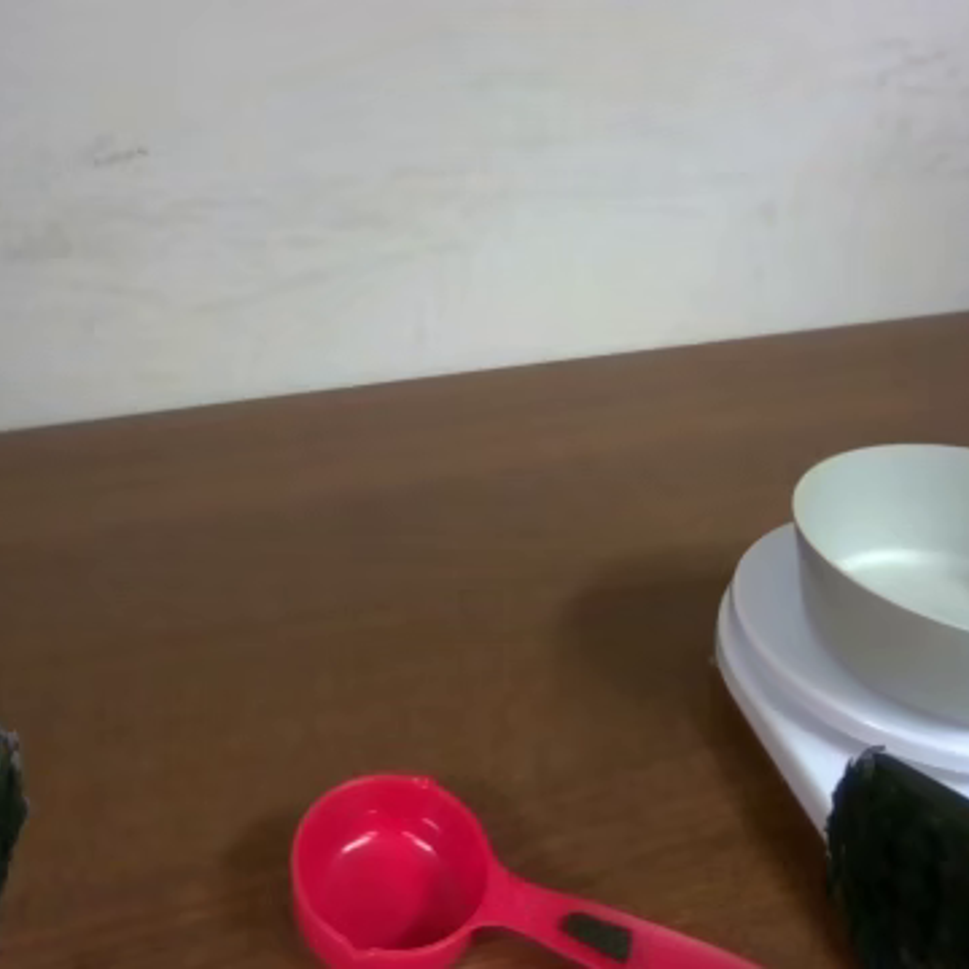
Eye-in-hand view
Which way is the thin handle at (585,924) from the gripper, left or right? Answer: right
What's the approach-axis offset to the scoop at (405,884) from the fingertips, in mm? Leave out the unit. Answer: 122
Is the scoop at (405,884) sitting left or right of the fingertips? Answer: left
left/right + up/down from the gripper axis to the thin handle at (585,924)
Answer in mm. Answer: right by 42 / down by 150
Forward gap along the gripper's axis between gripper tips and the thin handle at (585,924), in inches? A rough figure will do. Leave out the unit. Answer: 4
